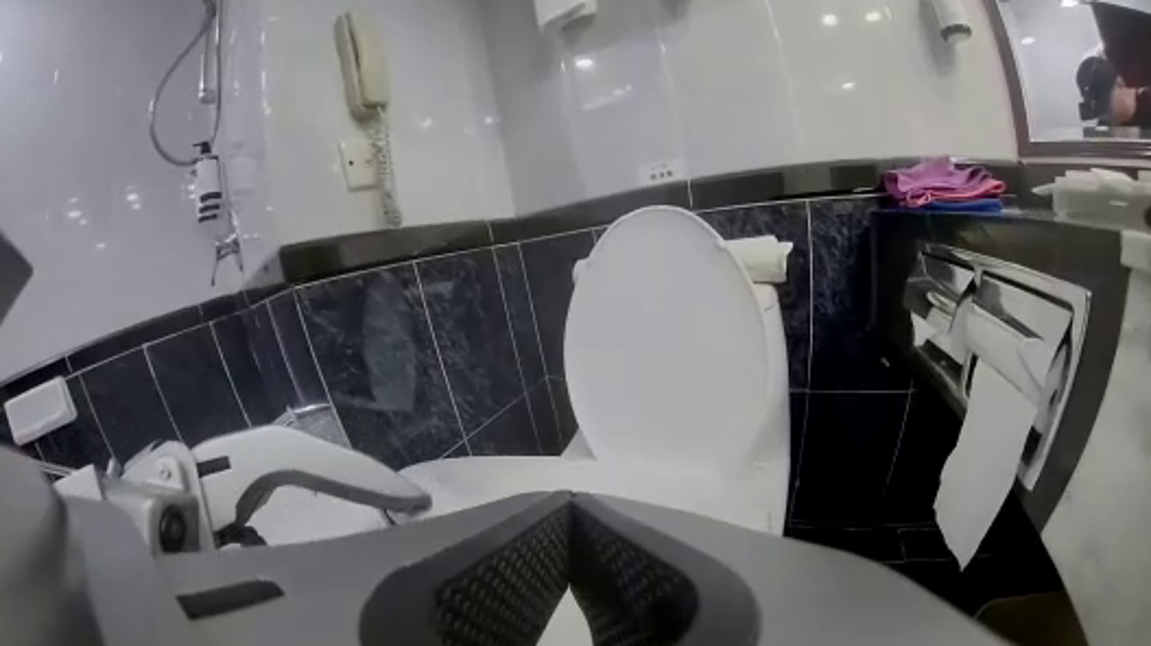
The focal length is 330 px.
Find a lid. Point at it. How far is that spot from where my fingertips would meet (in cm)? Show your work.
Where the fingertips would meet: at (554, 483), depth ≈ 10.7 cm
Lid: at (667, 330), depth ≈ 52.0 cm
Forward = object depth − fingertip depth = 52.0 − 10.7 = 41.3 cm
Right of the fingertips ≈ 15.5 cm
Down from the fingertips ≈ -4.8 cm
Straight-line distance = √(forward² + right² + down²) = √(41.3² + 15.5² + (-4.8)²) = 44.4 cm
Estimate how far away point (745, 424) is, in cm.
45.7
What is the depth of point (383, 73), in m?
0.445
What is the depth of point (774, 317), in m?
0.516
